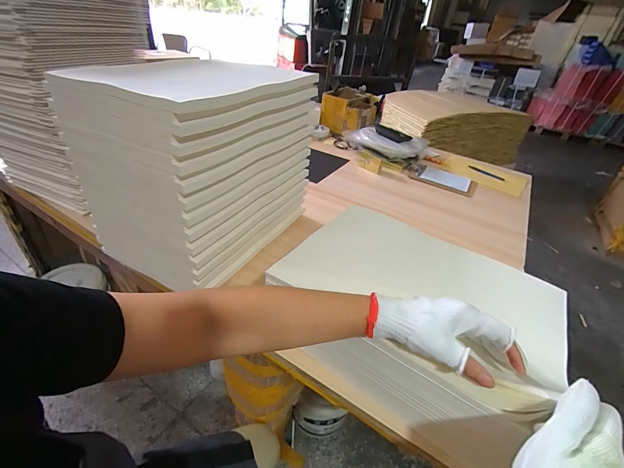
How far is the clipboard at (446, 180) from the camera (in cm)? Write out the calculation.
Edges: (414, 171), (474, 190)
Real size ≈ 22.2 cm
Size in pixels = √((474 - 414)² + (190 - 171)²) = 63 px
Focal length ≈ 310 px
Depth = focal length × real size / size in pixels = 310 × 22.2 / 63 = 109.2 cm
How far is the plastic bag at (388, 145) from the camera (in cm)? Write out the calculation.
Edges: (343, 133), (425, 153)
Real size ≈ 33.4 cm
Size in pixels = √((425 - 343)² + (153 - 133)²) = 84 px
Depth = focal length × real size / size in pixels = 310 × 33.4 / 84 = 123.3 cm
